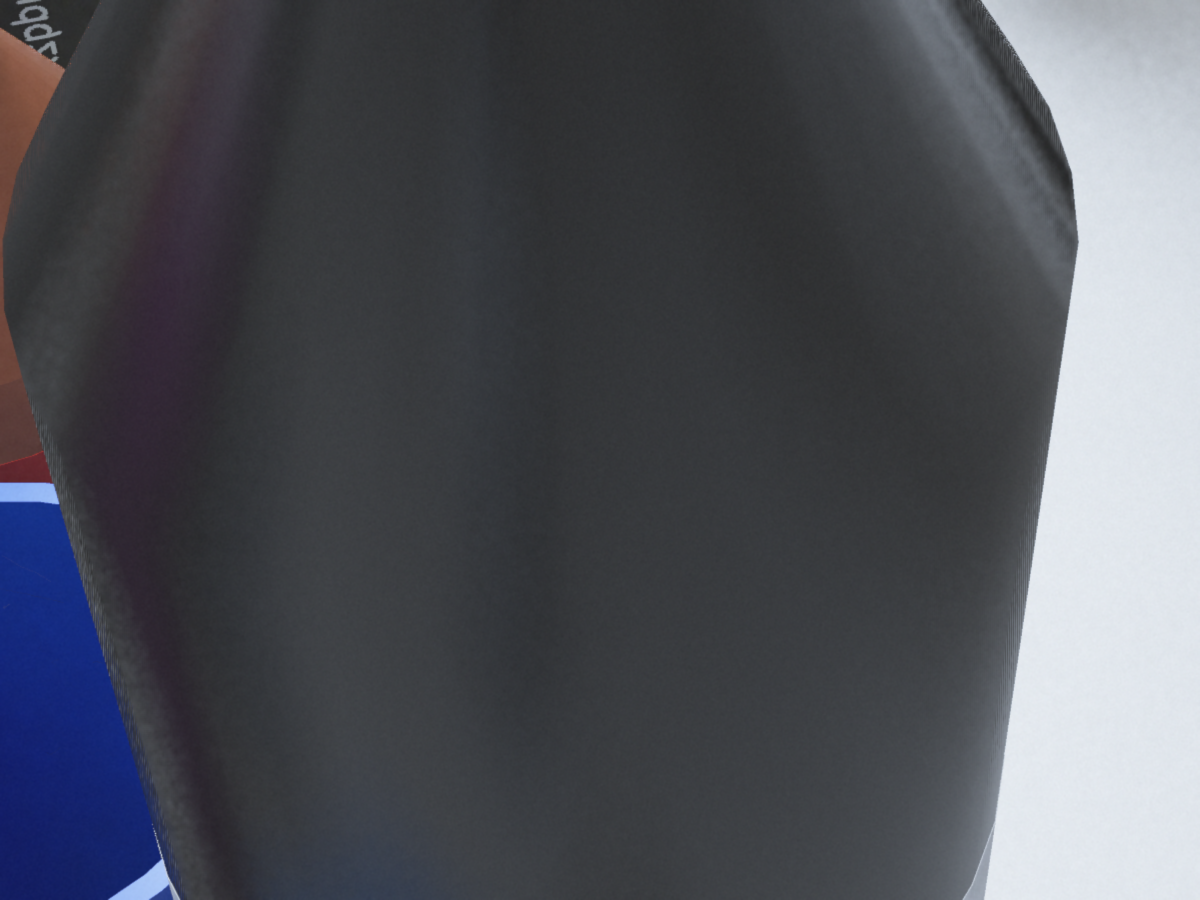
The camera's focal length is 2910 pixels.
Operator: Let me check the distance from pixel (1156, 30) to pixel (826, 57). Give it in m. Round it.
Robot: About 0.39m.
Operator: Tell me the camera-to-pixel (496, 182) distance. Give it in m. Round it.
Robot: 0.20m or so.
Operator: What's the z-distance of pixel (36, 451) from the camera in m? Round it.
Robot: Maybe 0.40m.
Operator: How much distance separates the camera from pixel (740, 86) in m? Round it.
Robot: 0.20m from the camera.
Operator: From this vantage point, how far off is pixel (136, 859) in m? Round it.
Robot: It's roughly 0.43m from the lens.
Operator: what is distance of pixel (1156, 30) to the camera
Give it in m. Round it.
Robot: Pixel (1156, 30) sits about 0.58m away.
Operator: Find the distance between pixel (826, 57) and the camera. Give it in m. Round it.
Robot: 0.20m, roughly.
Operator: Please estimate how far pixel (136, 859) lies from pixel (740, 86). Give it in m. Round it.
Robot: That's roughly 0.26m.
